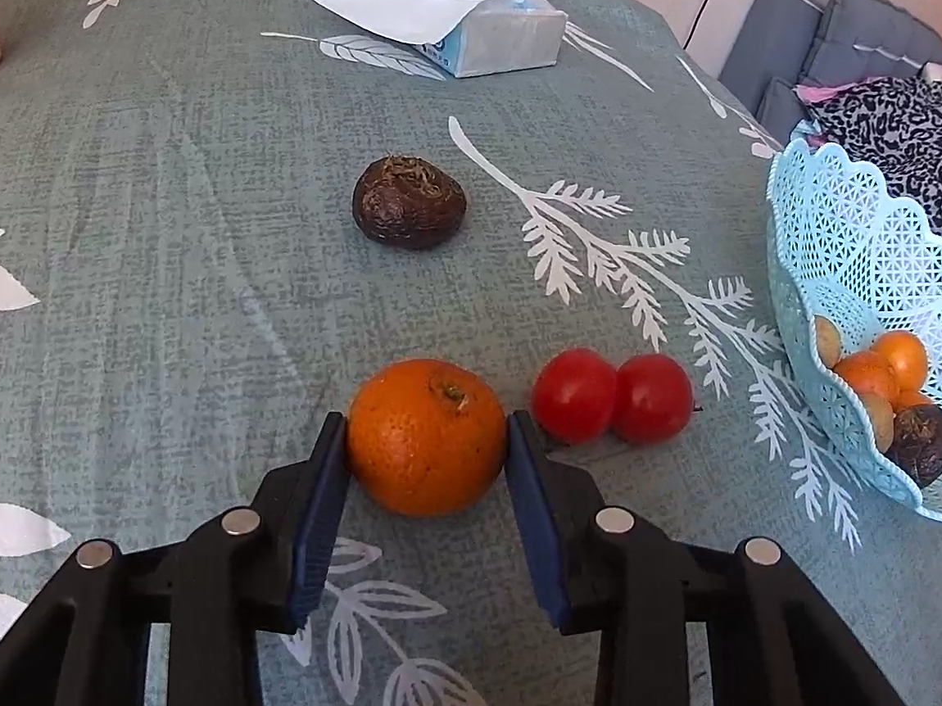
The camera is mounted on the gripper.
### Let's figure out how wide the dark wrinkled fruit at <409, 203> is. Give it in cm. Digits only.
4.0

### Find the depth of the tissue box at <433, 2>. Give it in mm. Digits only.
229

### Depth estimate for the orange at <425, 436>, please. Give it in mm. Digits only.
103

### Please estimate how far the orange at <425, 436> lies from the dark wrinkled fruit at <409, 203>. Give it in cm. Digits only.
8.9

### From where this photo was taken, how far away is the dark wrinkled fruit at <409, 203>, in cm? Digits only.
16.8

